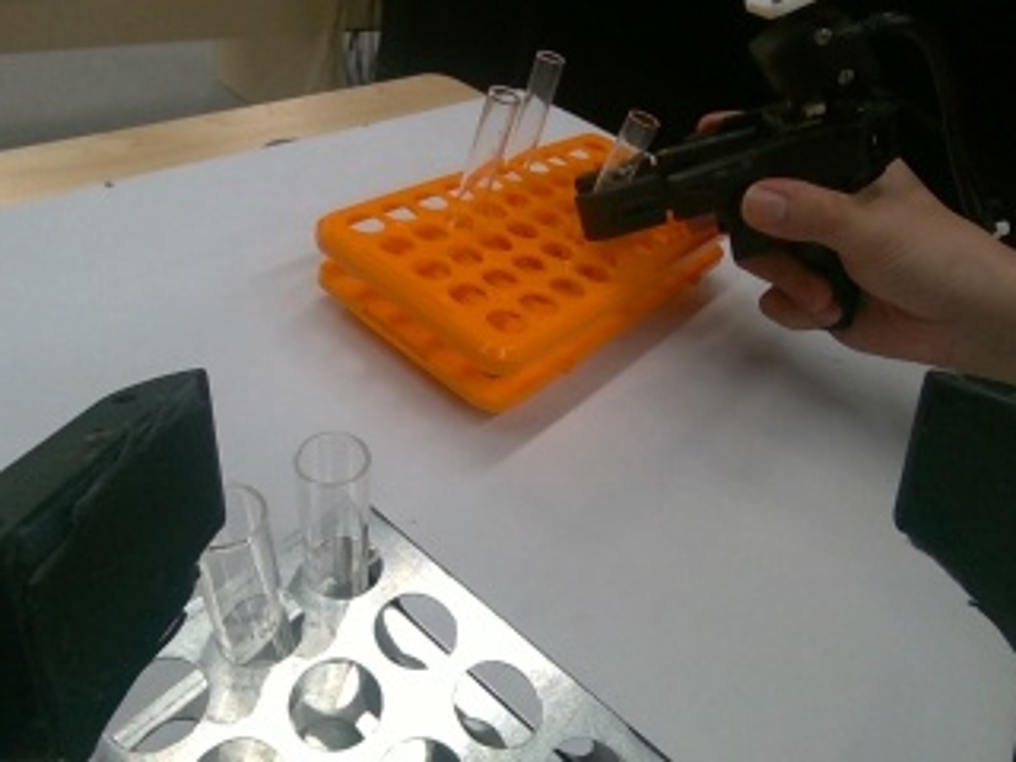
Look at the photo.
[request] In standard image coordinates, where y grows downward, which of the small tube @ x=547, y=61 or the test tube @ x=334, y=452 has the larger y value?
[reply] the test tube
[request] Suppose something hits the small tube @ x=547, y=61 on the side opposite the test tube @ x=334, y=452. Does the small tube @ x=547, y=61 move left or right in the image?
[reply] left
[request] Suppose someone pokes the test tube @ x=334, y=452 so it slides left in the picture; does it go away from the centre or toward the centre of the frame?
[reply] away from the centre
